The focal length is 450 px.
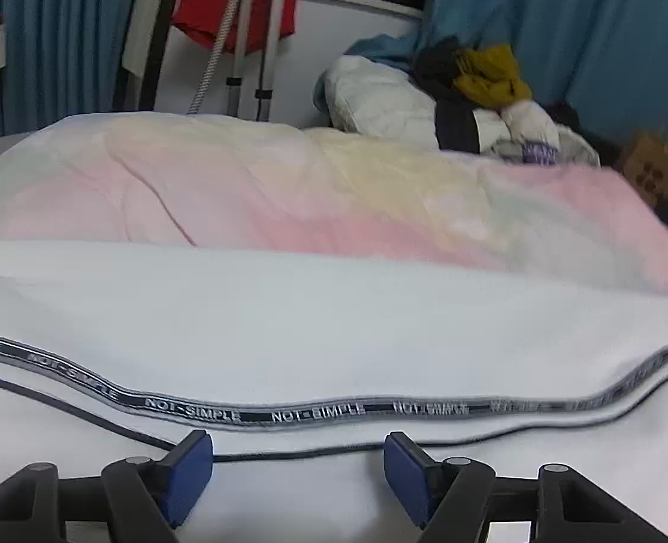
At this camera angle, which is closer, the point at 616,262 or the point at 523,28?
the point at 616,262

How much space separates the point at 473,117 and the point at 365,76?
32.5cm

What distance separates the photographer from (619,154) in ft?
5.186

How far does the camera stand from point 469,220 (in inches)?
19.38

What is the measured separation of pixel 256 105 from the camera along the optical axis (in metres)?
1.488

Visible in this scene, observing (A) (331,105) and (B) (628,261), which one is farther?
(A) (331,105)

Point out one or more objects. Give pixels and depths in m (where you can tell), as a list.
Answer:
- bed [235,192]: 0.399 m
- white garment [295,329]

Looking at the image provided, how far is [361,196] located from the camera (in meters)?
0.465

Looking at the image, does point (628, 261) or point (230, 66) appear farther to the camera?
point (230, 66)

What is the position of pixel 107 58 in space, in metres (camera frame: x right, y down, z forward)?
(-0.770, -0.780, 1.303)

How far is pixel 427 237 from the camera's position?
1.445 feet

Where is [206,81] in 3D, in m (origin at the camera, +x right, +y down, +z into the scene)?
(-0.364, -0.575, 1.208)

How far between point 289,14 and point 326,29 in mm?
145

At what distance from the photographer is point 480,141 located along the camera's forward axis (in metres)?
1.113

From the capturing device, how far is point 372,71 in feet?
4.043

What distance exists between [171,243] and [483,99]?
1.110m

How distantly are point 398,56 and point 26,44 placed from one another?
4.398 ft

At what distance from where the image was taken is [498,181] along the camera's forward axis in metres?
0.588
